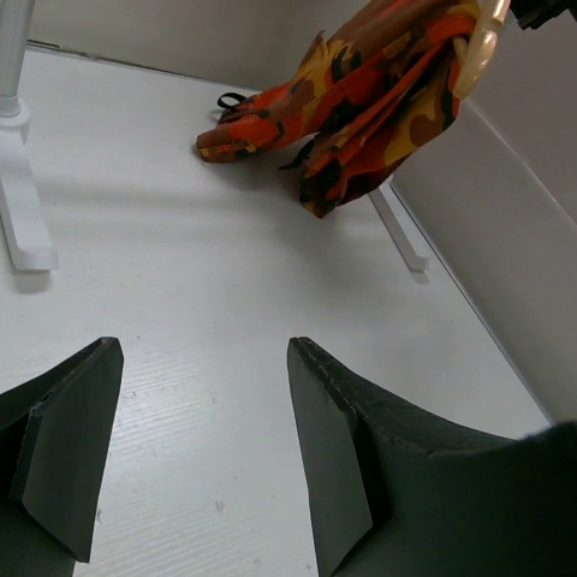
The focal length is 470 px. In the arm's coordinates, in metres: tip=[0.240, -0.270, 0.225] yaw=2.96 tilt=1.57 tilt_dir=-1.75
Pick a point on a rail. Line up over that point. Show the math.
Rail: at (17, 204)
Going straight down, the gripper lands at: (75, 512)
Gap right in the picture ≈ -0.096 m
Gap up in the picture ≈ 0.225 m
Picture right, in the arm's axes = (cos(yaw), sin(yaw)) = (cos(2.96), sin(2.96)) = (-0.984, 0.181)
Picture up, in the arm's axes = (-sin(yaw), cos(yaw)) = (-0.181, -0.984)
Move = gap right × picture right + gap up × picture up = -0.096 × (-0.984, 0.181) + 0.225 × (-0.181, -0.984) = (0.054, -0.239) m
Goal = tip + move = (0.240, -0.270) + (0.054, -0.239) = (0.294, -0.509) m
Length of the move = √(0.054² + (-0.239)²) = 0.245 m
Lined up already (within 0.02 m)? 0.245 ≥ 0.02, so no
